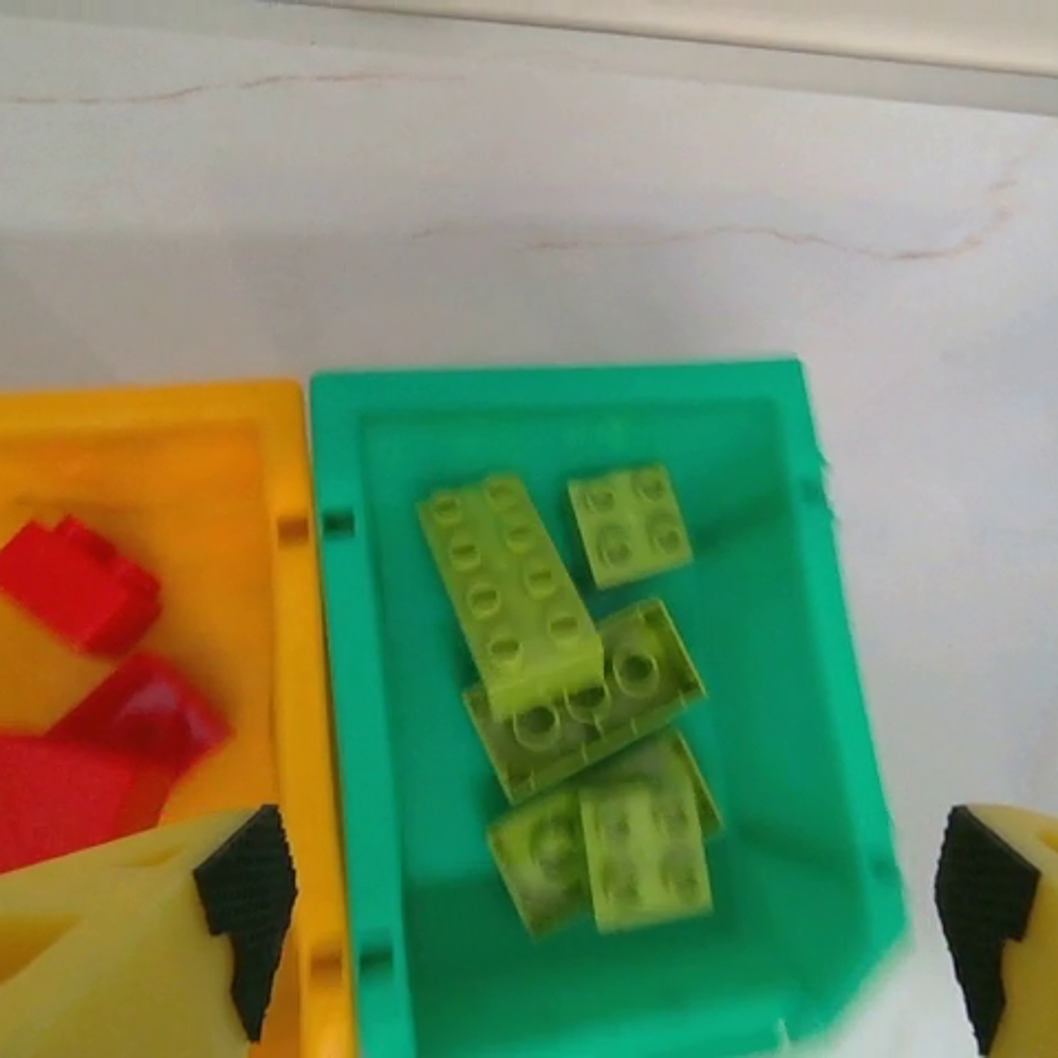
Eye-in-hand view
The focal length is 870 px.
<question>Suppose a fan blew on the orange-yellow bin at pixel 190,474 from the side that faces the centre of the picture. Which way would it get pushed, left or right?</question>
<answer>Left.</answer>
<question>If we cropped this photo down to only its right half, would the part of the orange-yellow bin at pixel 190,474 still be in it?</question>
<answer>No.</answer>
